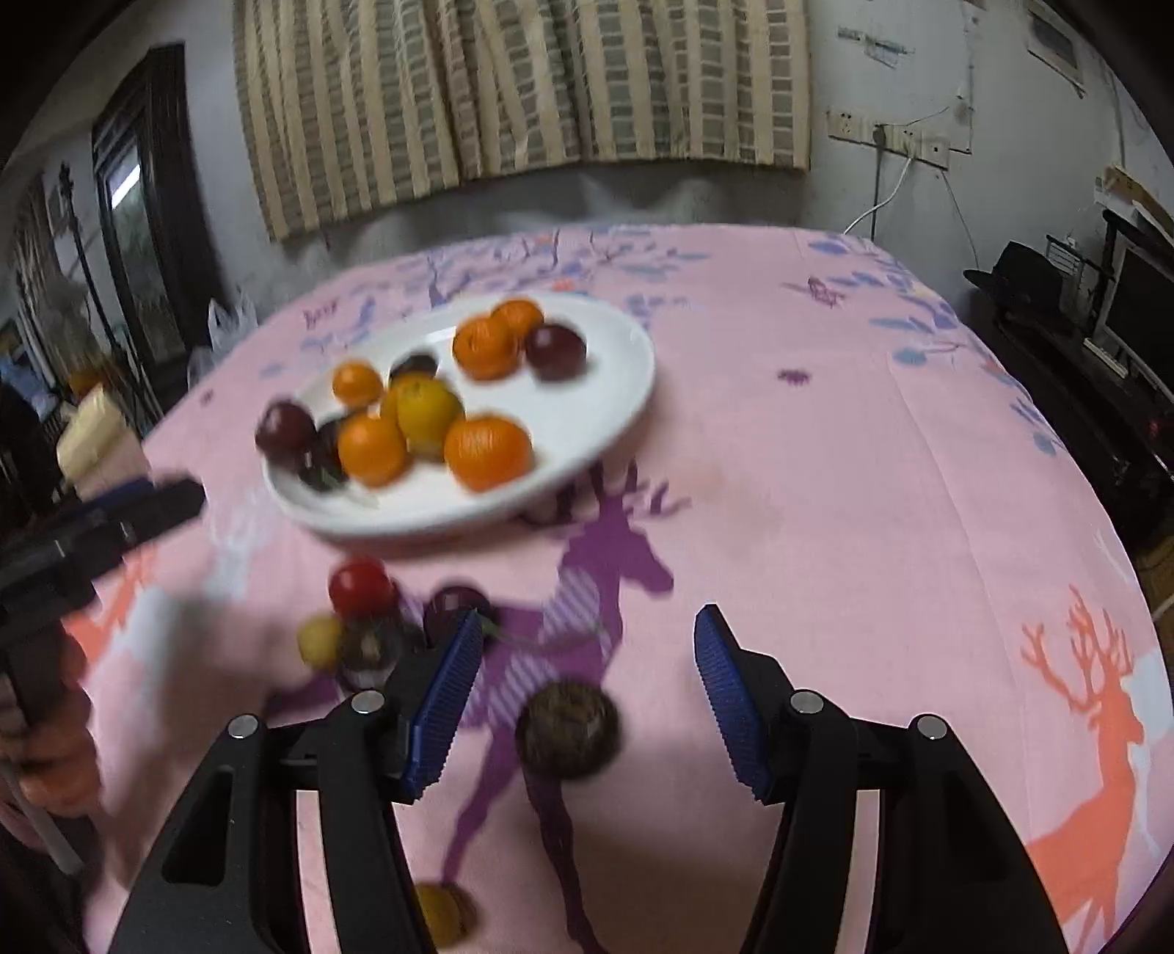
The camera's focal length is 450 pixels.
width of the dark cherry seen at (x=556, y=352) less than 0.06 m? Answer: Yes.
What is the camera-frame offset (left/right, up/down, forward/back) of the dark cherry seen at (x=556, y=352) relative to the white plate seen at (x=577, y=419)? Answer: Left by 0.013 m, up by 0.044 m, forward by 0.010 m.
